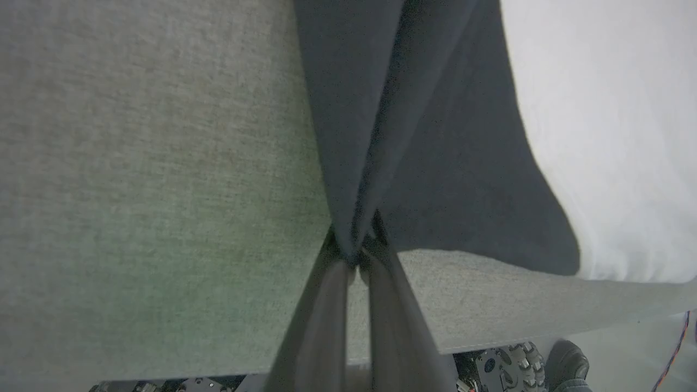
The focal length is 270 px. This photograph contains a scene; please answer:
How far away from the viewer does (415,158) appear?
0.118 metres

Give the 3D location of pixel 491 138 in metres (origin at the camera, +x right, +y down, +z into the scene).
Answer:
(0.073, -0.024, 0.133)

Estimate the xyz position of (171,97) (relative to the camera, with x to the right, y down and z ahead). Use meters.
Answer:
(-0.053, -0.027, 0.081)

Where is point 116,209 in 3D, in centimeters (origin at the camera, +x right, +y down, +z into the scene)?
(-7.3, 0.7, 8.4)

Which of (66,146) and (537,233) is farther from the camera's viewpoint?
(537,233)

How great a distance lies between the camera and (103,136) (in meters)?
0.077

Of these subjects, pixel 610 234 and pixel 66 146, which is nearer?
pixel 66 146

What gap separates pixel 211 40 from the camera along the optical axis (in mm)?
81

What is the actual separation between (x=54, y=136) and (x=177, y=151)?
3.3 cm

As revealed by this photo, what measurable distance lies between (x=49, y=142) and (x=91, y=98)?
1.8 centimetres

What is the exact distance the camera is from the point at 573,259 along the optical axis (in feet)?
0.585

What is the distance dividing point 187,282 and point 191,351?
3.4 cm

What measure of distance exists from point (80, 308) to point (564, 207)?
24.1 centimetres

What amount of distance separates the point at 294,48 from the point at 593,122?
0.176 meters

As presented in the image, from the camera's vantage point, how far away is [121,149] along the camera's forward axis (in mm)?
79

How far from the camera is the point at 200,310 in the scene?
0.338ft

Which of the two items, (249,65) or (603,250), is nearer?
(249,65)

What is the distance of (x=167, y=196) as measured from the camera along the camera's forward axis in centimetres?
8.6

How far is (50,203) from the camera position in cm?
7.7

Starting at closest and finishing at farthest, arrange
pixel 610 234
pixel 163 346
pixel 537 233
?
pixel 163 346, pixel 537 233, pixel 610 234

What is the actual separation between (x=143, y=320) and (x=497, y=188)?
0.171m

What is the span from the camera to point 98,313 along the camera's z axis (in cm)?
9.1

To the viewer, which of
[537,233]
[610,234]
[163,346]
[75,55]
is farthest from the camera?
[610,234]
